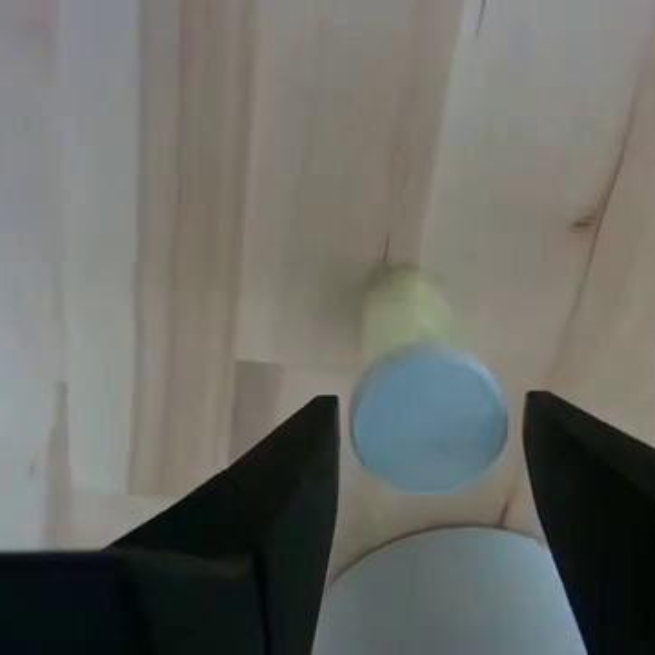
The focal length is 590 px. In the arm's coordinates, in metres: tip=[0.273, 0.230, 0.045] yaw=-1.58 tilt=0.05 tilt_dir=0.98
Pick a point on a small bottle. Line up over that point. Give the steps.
Small bottle: at (428, 421)
Where the gripper would land: (445, 423)
Error right in the image: about -0.003 m
Error up in the image: about 0.008 m
Image right, in the arm's axes = (cos(yaw), sin(yaw)) = (cos(-1.58), sin(-1.58)) = (-0.009, -1.000)
Image up, in the arm's axes = (-sin(yaw), cos(yaw)) = (1.000, -0.009)
Move = error right * image right + error up * image up = -0.003 * (-0.009, -1.000) + 0.008 * (1.000, -0.009) = (0.008, 0.003) m
Target = tip + move = (0.273, 0.230) + (0.008, 0.003) = (0.281, 0.233) m
Distance to move = sqrt(0.008^2 + 0.003^2) = 0.009 m
Lined up before moving (within 0.02 m)? 0.009 < 0.02, so yes
